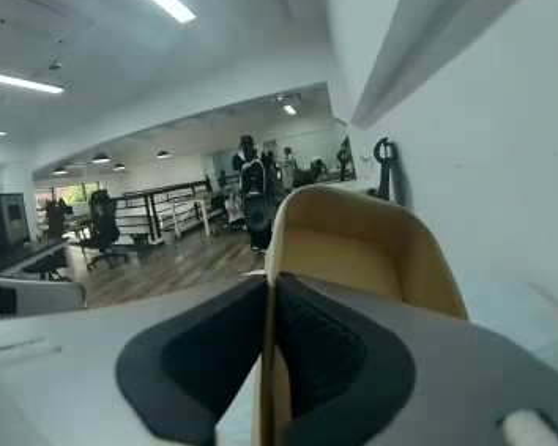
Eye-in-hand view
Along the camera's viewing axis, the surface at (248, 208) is 3047 millimetres out.
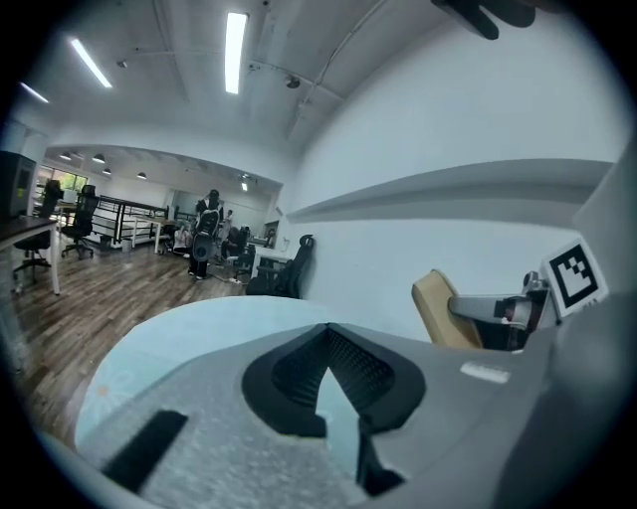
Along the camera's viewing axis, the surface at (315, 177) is 1782 millimetres out.
